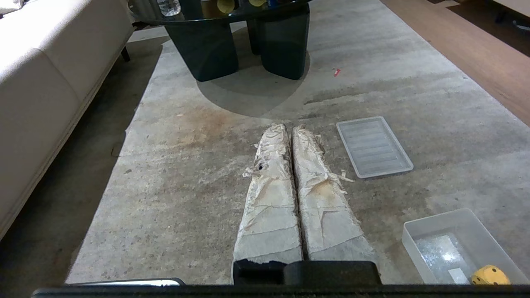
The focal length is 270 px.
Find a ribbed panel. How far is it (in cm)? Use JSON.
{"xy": [374, 147], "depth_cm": 95.3}
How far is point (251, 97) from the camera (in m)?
1.265
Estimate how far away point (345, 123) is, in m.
1.052
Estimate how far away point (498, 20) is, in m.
1.444
